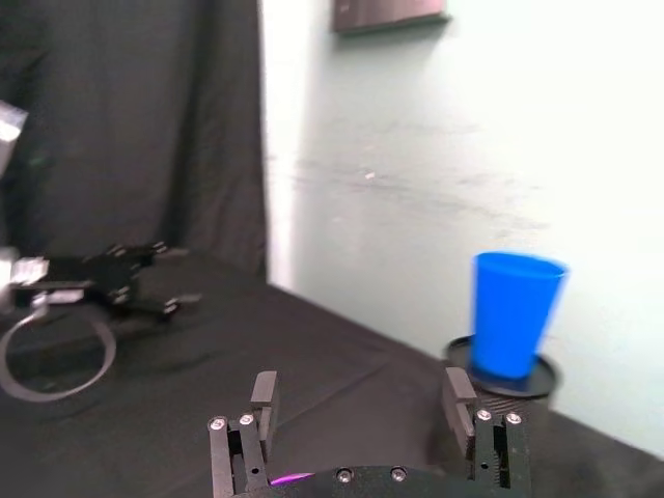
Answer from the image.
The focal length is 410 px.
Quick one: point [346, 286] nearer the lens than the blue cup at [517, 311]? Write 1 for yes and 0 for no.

0

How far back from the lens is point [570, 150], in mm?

About 631 mm

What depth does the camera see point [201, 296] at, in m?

About 0.648 m

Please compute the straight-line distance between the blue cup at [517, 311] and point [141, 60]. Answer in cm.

About 80.9 cm

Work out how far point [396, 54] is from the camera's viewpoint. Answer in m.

About 0.810 m

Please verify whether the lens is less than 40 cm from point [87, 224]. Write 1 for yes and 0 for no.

0

